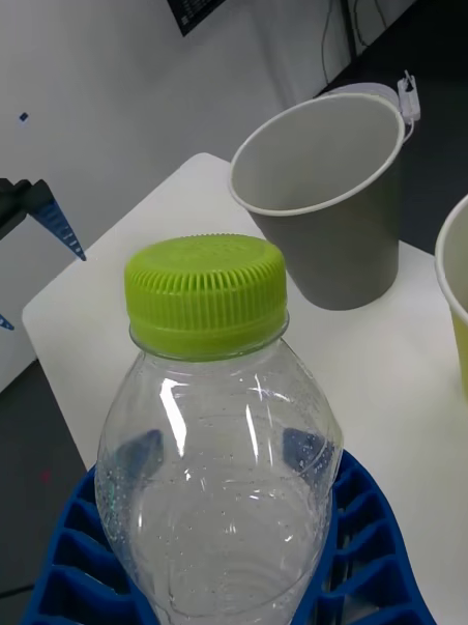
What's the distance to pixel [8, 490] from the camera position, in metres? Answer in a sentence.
Measured from the camera, pixel [8, 490] is 1.613 m away.
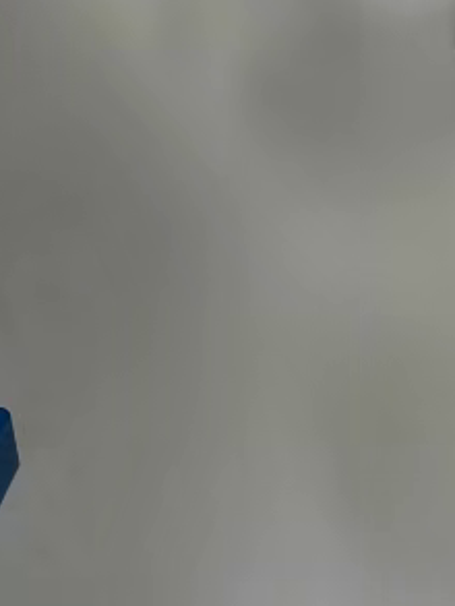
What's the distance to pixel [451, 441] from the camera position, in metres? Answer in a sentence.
Measured from the camera, pixel [451, 441] is 0.467 m away.
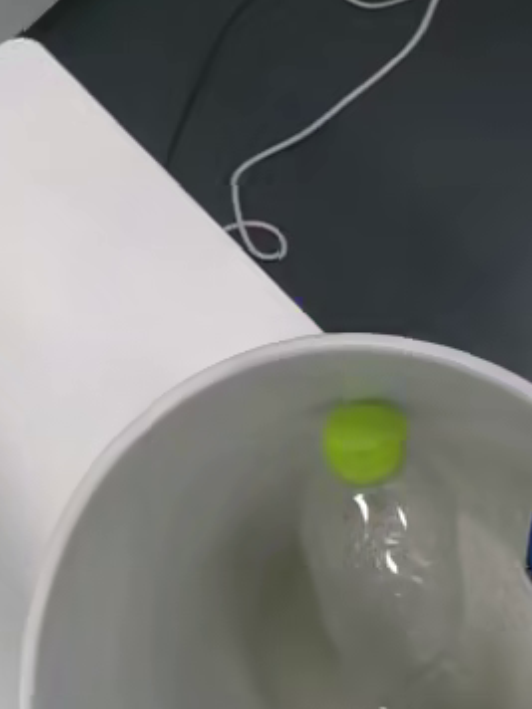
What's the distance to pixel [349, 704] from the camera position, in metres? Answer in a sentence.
Measured from the camera, pixel [349, 704] is 0.428 m away.
